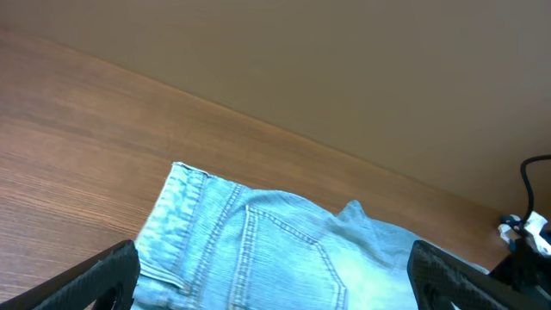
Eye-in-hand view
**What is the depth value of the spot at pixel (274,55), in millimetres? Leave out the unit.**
538

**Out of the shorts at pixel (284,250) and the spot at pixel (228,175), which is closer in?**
shorts at pixel (284,250)

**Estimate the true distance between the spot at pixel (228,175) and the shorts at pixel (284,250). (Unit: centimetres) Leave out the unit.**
14.0

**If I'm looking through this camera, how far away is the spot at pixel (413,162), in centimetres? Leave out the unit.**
68.9

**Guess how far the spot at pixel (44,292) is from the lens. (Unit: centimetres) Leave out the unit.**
6.1

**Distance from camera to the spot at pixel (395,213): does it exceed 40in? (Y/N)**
N

